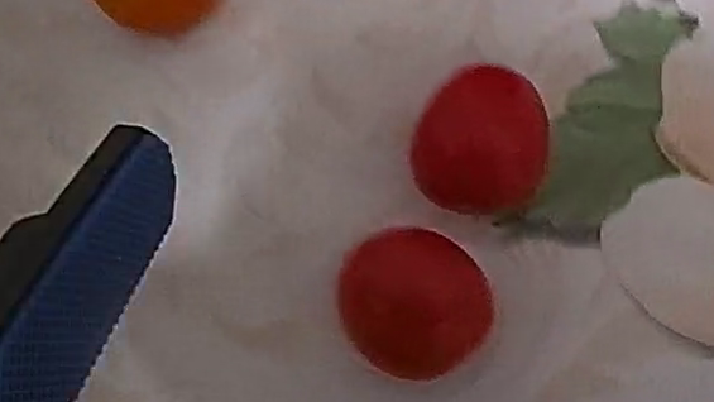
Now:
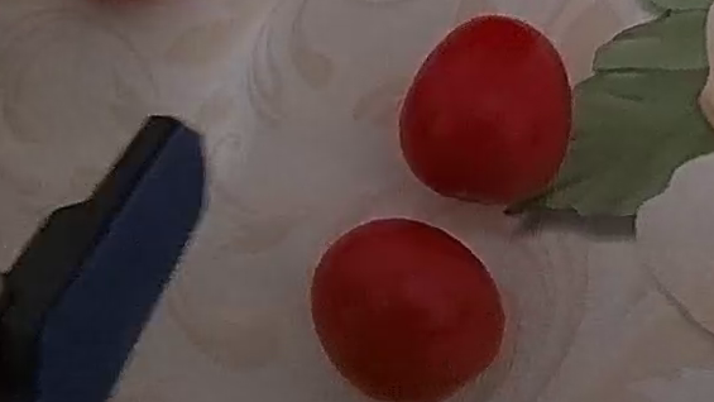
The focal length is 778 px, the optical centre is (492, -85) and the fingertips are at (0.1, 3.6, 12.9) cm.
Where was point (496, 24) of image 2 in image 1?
[489, 70]
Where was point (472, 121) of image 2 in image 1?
[469, 148]
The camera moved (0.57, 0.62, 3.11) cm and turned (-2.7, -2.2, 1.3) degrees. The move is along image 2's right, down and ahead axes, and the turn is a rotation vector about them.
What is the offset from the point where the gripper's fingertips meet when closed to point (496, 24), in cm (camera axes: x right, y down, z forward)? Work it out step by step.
Same point in image 1: (489, 70)
Lens distortion: small
Without the rotation = (489, 70) rotated by (2.7, 2.2, -1.3) degrees = (522, 32)
Disparity in x = 522 − 496 = 26 px
Pixels from centre = 522 − 492 = 30 px
Depth = (focal length × move right − pixels from centre × move ahead) / disparity = (778 × 0.57 − 30 × 3.11) / 26 = (443.46 − 93.3) / 26 = 350.16 / 26 = 13.5 cm
Right of the camera = (x − centre x) × depth / focal length = (496 − 492) × 13.5 / 778 = 0.1 cm
Down from the camera = (y − centre y) × depth / focal length = (24 − (-85)) × 13.5 / 778 = 1.9 cm
From the fingertips = (right, down, depth) − fingertips = (0.1, 1.9, 13.5) − (0.1, 3.6, 12.9) = (0.0, -1.7, 0.6) cm
Would closing now pinch that exact spot? maybe
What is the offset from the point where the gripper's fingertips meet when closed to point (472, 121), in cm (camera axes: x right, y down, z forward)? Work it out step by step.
Same point in image 1: (469, 148)
Lens distortion: small
Without the rotation = (469, 148) rotated by (2.7, 2.2, -1.3) degrees = (504, 109)
Disparity in x = 504 − 472 = 32 px
Pixels from centre = 504 − 492 = 12 px
Depth = (focal length × move right − pixels from centre × move ahead) / disparity = (778 × 0.57 − 12 × 3.11) / 32 = (443.46 − 37.32) / 32 = 406.14 / 32 = 12.7 cm
Right of the camera = (x − centre x) × depth / focal length = (472 − 492) × 12.7 / 778 = -0.3 cm
Down from the camera = (y − centre y) × depth / focal length = (121 − (-85)) × 12.7 / 778 = 3.4 cm
From the fingertips = (right, down, depth) − fingertips = (-0.3, 3.4, 12.7) − (0.1, 3.6, 12.9) = (-0.4, -0.2, -0.2) cm
Would closing now pinch that exact spot? yes
